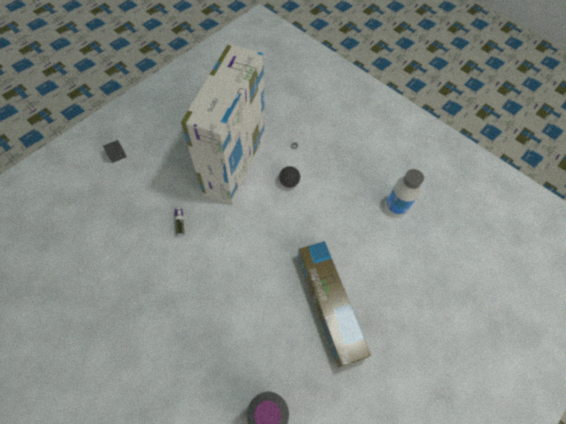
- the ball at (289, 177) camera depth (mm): 704
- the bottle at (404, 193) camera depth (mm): 646
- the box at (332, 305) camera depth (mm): 601
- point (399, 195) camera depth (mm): 656
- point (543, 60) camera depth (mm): 2152
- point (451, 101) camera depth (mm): 1997
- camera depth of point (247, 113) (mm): 623
